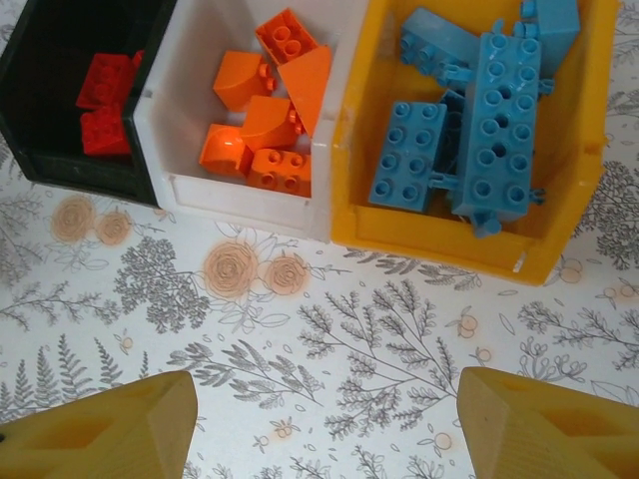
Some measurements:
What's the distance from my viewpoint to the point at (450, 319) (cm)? I'd estimate 23.8 cm.
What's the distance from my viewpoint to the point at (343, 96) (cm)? I'd estimate 20.0 cm.
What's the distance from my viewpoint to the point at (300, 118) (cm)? I'd estimate 26.6 cm.
